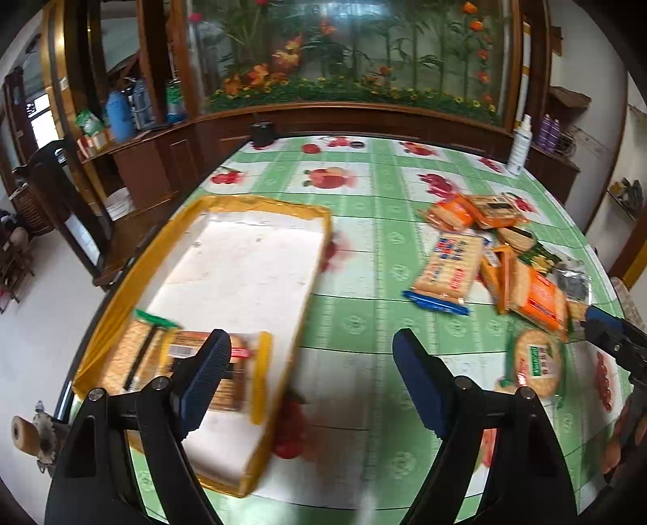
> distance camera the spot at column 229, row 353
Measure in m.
Its depth is about 0.107m.
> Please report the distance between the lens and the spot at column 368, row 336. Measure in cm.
Around 21.2cm.
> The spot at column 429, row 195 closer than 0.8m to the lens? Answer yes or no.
Yes
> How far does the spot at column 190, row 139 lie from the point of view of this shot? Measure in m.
The spot at column 190, row 139 sits about 1.181m away.
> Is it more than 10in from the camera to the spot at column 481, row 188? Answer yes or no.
Yes
